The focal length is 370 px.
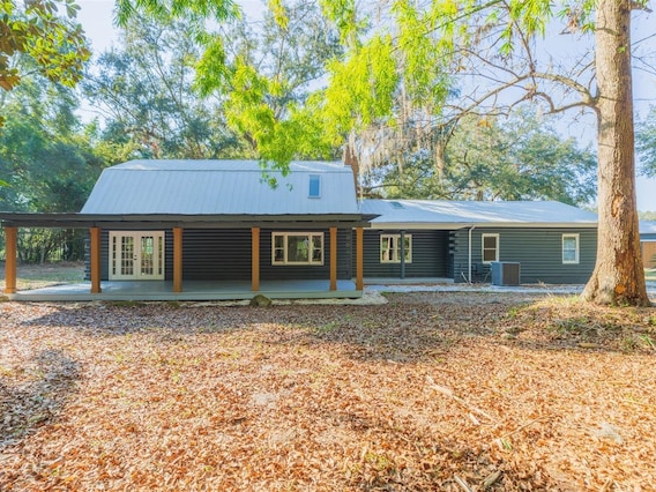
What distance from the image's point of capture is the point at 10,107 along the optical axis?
18.9m

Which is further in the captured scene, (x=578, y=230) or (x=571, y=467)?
(x=578, y=230)

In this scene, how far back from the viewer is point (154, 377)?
4.07 metres

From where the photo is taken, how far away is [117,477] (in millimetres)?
2347

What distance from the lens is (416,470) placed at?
2408 mm

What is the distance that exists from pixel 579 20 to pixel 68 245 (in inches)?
1009

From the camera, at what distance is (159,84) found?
79.4 ft

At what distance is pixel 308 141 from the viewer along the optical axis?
27.6 ft

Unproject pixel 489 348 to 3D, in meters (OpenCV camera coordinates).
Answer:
(2.23, 1.42, 5.16)

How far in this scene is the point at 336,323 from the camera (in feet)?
22.6

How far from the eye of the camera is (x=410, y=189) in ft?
77.9

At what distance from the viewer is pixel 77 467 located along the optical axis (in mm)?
2445

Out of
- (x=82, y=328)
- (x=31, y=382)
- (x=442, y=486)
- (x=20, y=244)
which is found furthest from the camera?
(x=20, y=244)

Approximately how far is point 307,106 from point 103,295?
687 cm

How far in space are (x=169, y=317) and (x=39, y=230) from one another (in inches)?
789

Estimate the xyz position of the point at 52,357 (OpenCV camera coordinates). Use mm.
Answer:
(-3588, 1451, 4805)

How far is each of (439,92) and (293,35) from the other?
703 inches

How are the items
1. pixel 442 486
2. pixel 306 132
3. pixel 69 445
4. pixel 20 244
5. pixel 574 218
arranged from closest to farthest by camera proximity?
pixel 442 486 < pixel 69 445 < pixel 306 132 < pixel 574 218 < pixel 20 244

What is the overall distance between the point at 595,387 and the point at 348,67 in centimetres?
579

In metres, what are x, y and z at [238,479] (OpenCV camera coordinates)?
(-0.56, 1.46, 2.32)

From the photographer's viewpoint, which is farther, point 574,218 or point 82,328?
point 574,218

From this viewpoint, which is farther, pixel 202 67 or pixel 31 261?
pixel 31 261

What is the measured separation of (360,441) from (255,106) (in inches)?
279
